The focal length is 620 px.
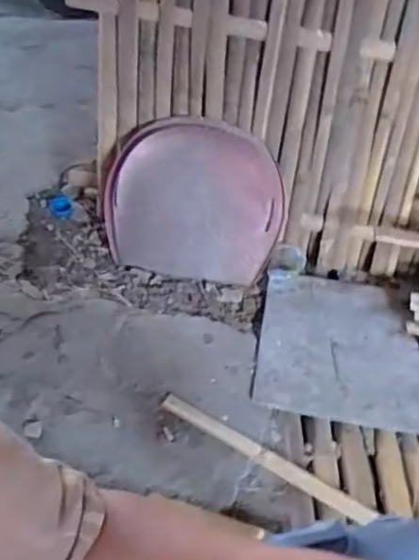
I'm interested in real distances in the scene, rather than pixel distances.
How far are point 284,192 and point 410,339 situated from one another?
47.2 cm

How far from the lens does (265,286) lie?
1.662m

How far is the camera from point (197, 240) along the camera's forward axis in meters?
1.611

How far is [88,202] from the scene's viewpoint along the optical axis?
5.880 feet

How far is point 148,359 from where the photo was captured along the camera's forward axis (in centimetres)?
138.4

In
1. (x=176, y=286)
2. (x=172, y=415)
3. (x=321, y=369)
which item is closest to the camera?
(x=172, y=415)

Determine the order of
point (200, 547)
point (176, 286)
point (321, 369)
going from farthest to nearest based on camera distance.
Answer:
point (176, 286) > point (321, 369) > point (200, 547)

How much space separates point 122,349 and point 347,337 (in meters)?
0.544

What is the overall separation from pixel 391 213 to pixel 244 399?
0.635 m

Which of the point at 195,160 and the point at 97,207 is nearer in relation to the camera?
the point at 195,160

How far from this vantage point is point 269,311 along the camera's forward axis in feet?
5.160

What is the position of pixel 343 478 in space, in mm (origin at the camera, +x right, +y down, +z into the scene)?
(277, 407, 1283)

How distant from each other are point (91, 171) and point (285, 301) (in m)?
0.666

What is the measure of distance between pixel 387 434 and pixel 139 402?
53.3 cm

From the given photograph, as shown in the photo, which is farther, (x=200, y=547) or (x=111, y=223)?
(x=111, y=223)

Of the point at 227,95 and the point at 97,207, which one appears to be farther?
the point at 97,207

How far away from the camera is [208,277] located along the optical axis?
5.319 ft

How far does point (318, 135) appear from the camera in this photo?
154.3cm

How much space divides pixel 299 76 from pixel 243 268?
49.6cm

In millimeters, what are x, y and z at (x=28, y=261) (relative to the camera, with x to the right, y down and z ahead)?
(-464, -49, 1624)

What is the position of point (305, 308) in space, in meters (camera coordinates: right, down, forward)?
(0.244, 0.072, 1.585)

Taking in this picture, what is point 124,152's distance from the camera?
5.228 feet

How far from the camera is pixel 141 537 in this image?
426 mm
